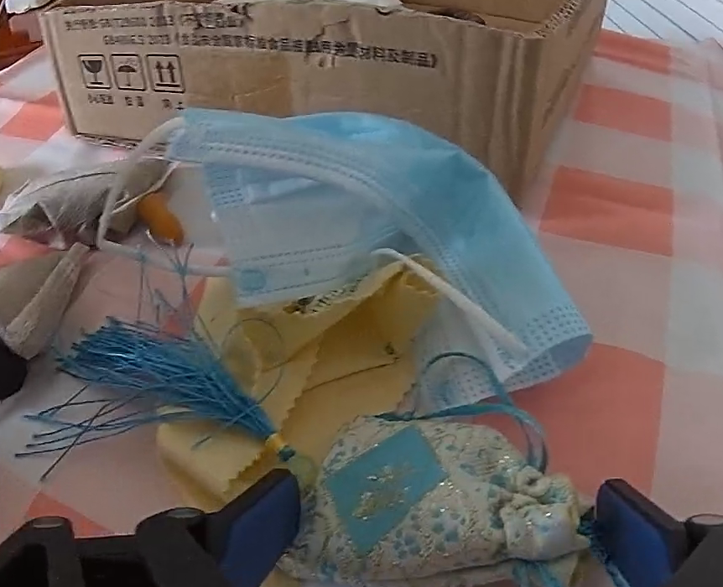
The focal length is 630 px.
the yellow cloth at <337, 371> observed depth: 188 mm
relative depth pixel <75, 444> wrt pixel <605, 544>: 50 mm
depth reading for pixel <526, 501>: 127 mm
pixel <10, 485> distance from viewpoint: 163 mm
